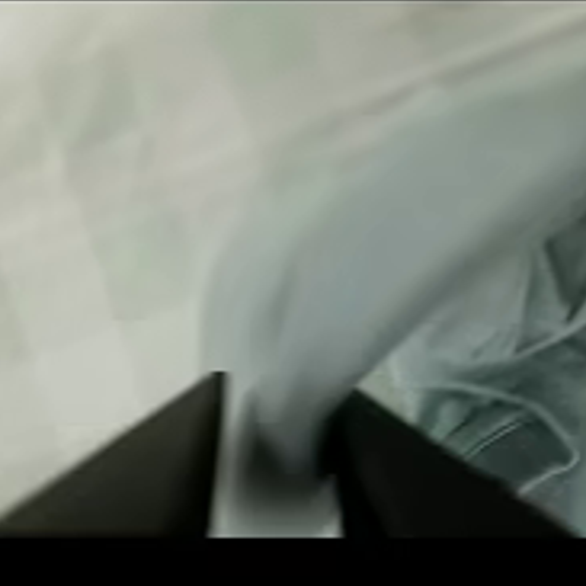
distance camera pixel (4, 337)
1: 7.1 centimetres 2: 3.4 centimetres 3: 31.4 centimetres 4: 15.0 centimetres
3

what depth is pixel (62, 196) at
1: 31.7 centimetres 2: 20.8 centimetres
1

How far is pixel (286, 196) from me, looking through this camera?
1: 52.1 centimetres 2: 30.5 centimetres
2

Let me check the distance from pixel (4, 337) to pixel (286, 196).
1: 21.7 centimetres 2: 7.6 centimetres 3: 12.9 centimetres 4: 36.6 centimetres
3

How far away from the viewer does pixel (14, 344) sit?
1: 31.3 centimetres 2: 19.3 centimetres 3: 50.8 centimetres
1

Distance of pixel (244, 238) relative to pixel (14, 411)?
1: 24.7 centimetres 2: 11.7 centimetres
2

